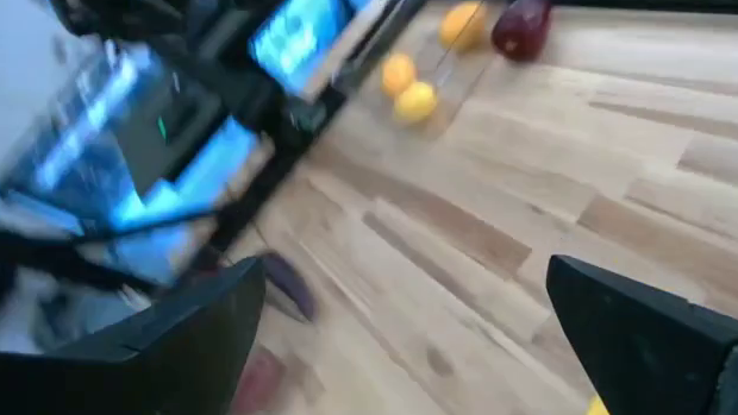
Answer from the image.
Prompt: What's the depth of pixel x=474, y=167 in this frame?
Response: 488 mm

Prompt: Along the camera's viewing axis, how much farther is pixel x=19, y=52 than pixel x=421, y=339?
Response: 1867 mm

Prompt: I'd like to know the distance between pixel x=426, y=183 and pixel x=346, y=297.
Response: 185 mm

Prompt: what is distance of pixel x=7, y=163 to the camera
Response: 2482 mm

